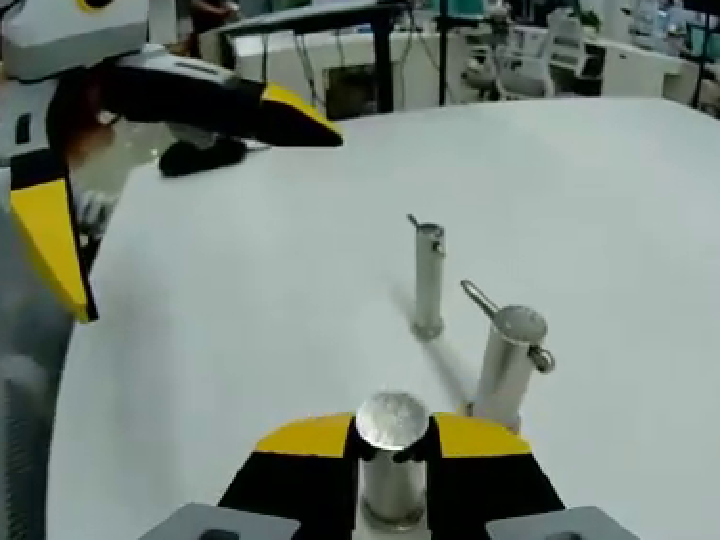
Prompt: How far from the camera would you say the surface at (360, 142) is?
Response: The camera sees the surface at (360, 142) at a depth of 471 millimeters.

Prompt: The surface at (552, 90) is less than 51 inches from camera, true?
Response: no

